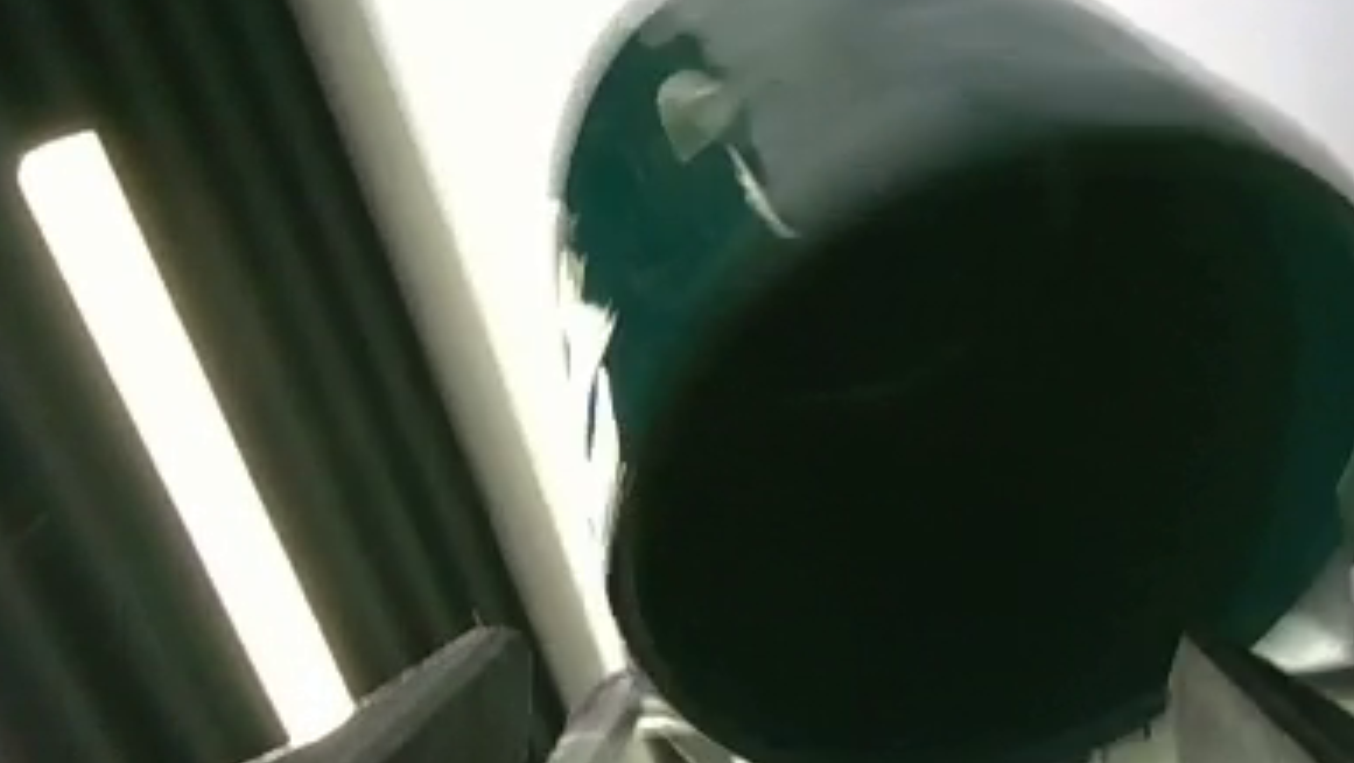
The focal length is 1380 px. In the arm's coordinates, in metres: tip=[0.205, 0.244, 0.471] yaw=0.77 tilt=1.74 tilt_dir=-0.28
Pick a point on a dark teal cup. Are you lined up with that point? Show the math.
Dark teal cup: pixel (1002, 369)
Going straight down, the gripper lands at: (847, 641)
Error right in the picture ≈ 0.061 m
Error up in the picture ≈ -0.043 m (measured in the arm's xy plane; from this camera angle, the point appears above the landing spot)
Picture right, in the arm's axes = (cos(yaw), sin(yaw)) = (cos(0.77), sin(0.77)) = (0.718, 0.696)
Picture up, in the arm's axes = (-sin(yaw), cos(yaw)) = (-0.696, 0.718)
Move = error right × picture right + error up × picture up = 0.061 × (0.718, 0.696) + (-0.043) × (-0.696, 0.718) = (0.074, 0.012) m
New position = tip + move = (0.205, 0.244) + (0.074, 0.012) = (0.279, 0.256) m
Distance to move = √(0.074² + 0.012²) = 0.075 m
Lined up (within 0.02 m)? 0.075 ≥ 0.02, so no
